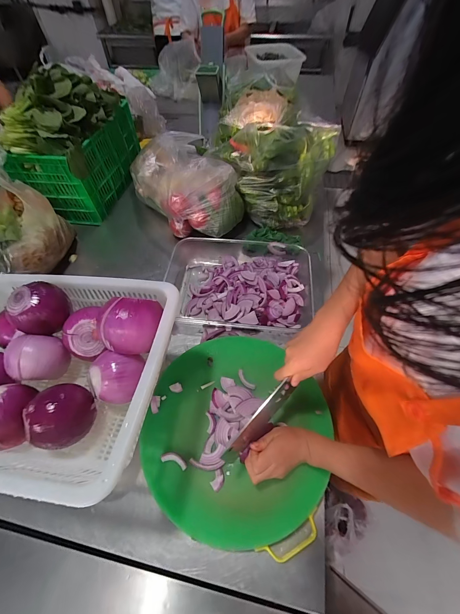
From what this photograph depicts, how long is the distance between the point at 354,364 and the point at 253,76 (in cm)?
111.1

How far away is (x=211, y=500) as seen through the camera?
0.45m

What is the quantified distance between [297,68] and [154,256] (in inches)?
53.59

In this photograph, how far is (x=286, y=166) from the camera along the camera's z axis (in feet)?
2.55

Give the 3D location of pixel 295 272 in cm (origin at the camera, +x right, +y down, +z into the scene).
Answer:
(18.9, -10.0, 74.9)

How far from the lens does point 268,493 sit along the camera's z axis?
0.46m

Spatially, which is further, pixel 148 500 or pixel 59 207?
pixel 59 207

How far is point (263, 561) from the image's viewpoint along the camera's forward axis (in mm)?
444

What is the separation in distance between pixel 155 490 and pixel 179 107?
5.736ft

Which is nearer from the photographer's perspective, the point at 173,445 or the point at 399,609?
the point at 173,445

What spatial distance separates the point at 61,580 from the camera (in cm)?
44.4

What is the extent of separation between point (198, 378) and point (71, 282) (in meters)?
0.32

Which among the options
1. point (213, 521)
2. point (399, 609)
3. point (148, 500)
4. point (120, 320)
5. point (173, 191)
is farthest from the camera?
point (399, 609)

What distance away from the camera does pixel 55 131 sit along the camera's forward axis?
79.2 centimetres

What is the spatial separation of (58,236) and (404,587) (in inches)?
70.97

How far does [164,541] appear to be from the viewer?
1.480ft

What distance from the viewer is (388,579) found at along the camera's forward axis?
1.02 meters

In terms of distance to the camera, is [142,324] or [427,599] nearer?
[142,324]

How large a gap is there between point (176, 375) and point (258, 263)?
1.295ft

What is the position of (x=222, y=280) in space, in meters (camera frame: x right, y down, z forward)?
(-0.019, -0.074, 0.706)

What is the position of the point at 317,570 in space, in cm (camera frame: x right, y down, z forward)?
(14.8, 44.3, 43.3)

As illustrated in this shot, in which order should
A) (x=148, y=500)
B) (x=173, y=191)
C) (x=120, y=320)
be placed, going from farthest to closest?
(x=173, y=191) → (x=148, y=500) → (x=120, y=320)

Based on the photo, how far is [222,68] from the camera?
104.4 centimetres
